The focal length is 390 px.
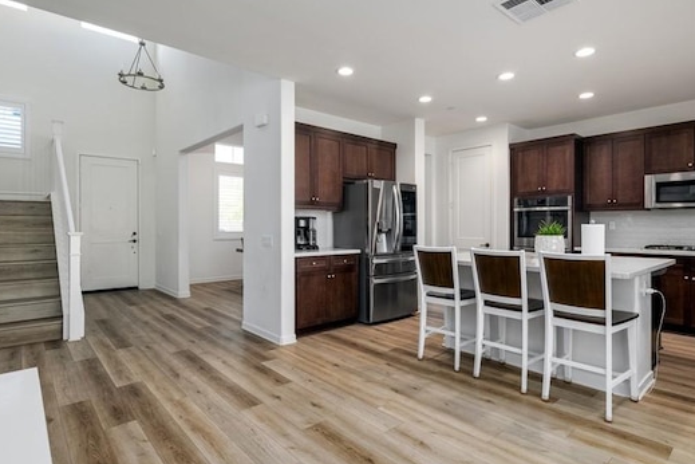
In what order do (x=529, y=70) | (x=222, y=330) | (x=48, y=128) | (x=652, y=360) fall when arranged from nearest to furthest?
(x=652, y=360)
(x=529, y=70)
(x=222, y=330)
(x=48, y=128)

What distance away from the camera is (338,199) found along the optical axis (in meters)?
4.95

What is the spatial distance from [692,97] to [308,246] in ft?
15.8

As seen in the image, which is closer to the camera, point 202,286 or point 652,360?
point 652,360

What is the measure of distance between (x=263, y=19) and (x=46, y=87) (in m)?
5.87

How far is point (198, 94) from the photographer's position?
5.82 metres

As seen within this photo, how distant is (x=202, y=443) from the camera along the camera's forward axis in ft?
7.33

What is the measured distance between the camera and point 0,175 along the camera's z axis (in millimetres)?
6193

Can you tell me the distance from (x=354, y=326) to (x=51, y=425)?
2975 millimetres

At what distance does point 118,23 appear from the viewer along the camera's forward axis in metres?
2.87

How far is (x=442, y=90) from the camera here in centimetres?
430

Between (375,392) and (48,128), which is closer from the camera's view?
(375,392)

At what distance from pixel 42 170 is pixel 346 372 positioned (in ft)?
21.1

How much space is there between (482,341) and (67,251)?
172 inches

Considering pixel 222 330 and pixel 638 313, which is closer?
pixel 638 313

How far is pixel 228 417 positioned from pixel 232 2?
8.86 feet

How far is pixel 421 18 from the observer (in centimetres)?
277

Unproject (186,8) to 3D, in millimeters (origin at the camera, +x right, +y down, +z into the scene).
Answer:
(-1094, -1518, 2655)

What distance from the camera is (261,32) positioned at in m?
3.01

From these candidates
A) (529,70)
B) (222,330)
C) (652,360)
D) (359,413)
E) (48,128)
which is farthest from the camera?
(48,128)

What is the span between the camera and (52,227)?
5.42 metres

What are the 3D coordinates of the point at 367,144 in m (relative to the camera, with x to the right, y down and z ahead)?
(0.27, -1.18, 5.28)

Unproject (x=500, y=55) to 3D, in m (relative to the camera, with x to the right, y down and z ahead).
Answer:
(1.32, -1.53, 3.39)
